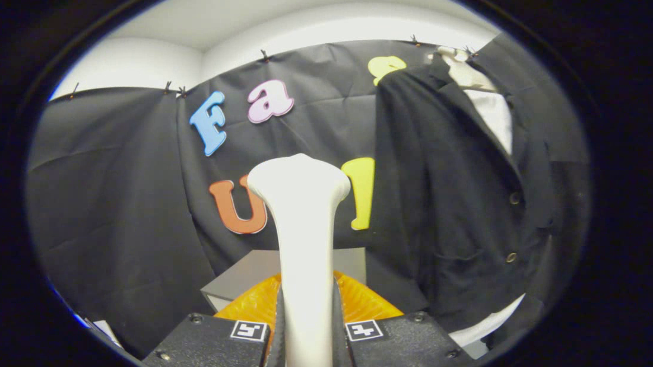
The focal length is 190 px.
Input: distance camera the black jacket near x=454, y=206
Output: 0.239 meters
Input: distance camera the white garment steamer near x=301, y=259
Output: 0.107 meters
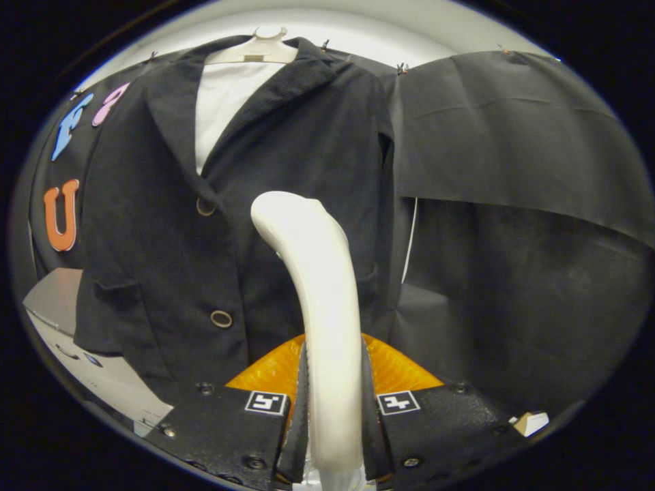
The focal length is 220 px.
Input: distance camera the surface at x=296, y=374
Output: 0.090 meters
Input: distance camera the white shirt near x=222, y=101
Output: 0.162 meters
